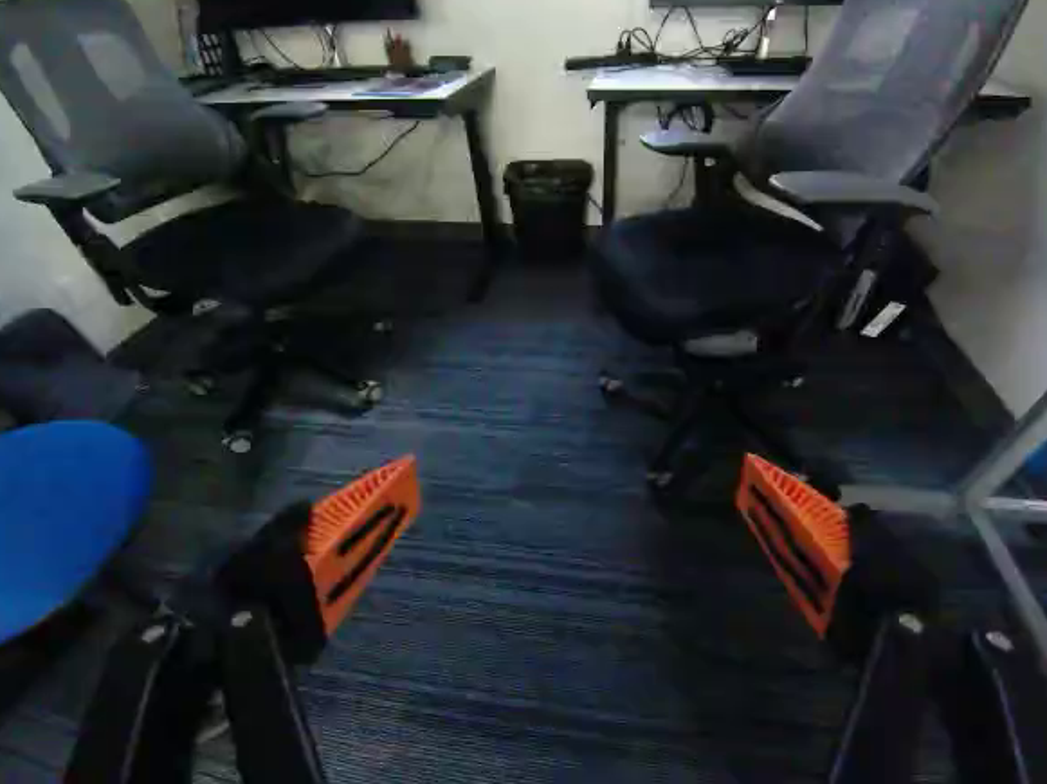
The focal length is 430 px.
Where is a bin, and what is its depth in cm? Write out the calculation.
Position in the image: (550, 208)
Edge pixels: (547, 161), (547, 262)
Apparent size = 262 − 161 = 101 px
True size ≈ 41.9 cm
Depth = focal length × true size / apparent size = 430 × 41.9 / 101 = 178.4 cm
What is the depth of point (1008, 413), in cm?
115.3
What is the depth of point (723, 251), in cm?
91.0
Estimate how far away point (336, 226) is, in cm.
111.5
